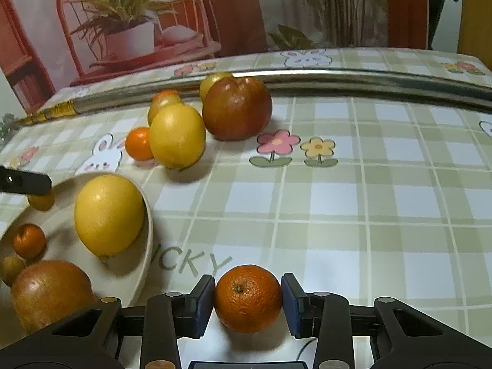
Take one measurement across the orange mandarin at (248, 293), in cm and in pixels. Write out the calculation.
Physical span ~ 3.2 cm
Edges: (248, 264), (248, 333)
Span in the image = 333 - 264 = 69 px
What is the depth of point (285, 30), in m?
0.612
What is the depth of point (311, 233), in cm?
21.4
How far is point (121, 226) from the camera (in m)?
0.205
